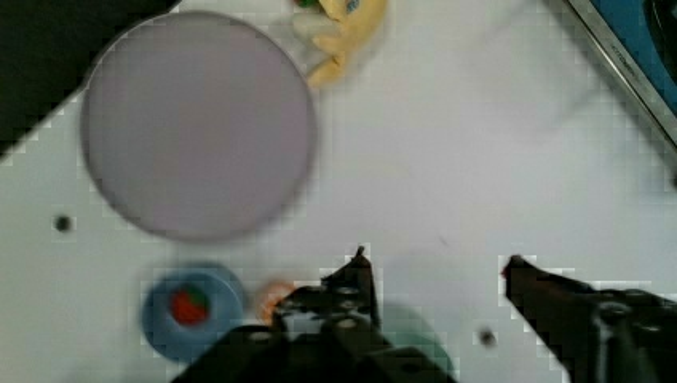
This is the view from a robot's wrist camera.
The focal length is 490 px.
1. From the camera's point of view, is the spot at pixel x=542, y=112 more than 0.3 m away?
yes
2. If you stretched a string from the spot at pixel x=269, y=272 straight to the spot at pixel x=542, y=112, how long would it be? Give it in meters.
about 0.348 m
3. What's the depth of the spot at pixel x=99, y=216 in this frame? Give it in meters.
about 0.538 m
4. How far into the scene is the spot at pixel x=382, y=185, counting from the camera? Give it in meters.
about 0.543 m
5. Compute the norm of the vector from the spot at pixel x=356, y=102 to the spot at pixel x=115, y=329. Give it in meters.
about 0.362 m
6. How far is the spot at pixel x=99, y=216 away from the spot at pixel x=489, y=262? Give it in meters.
about 0.428 m
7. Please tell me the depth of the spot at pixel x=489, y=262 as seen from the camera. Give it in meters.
about 0.540 m
